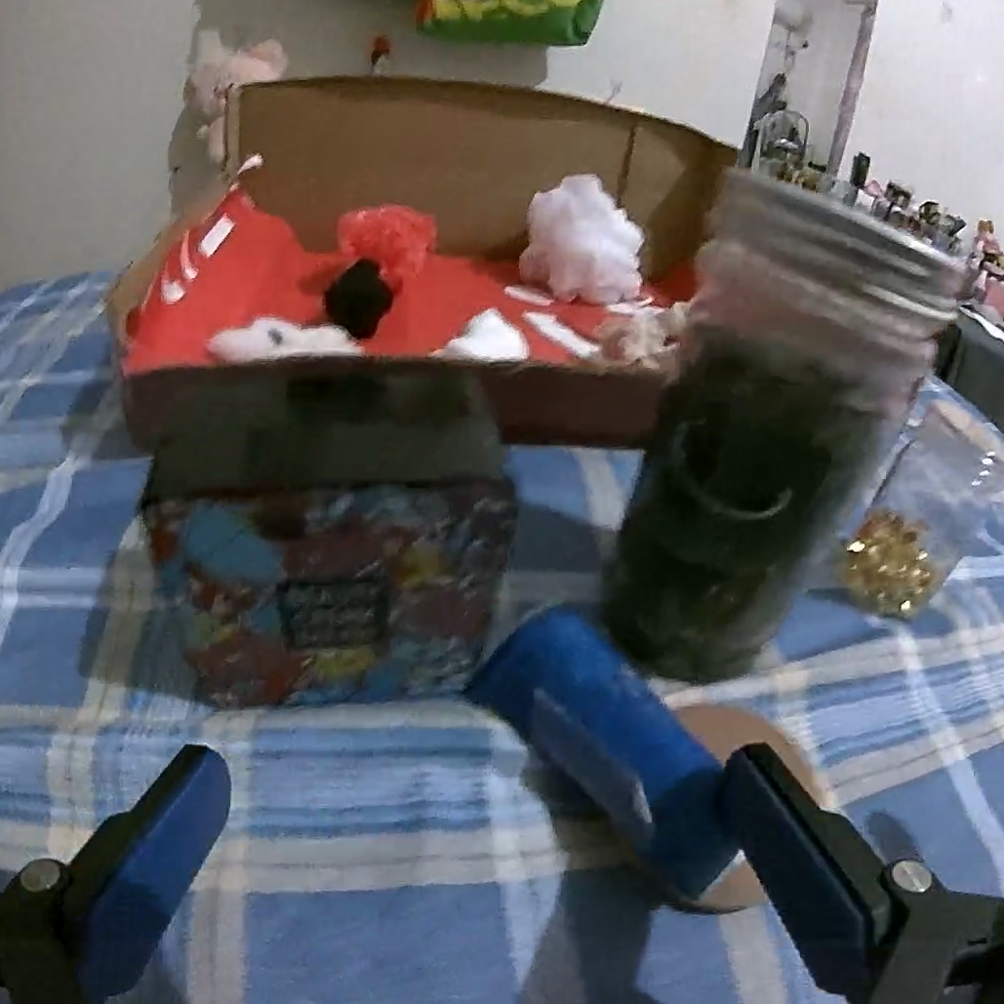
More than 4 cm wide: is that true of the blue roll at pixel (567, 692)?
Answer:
no
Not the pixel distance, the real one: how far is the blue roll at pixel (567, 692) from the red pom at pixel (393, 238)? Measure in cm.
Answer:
27.7
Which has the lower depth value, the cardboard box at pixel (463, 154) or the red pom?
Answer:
red pom
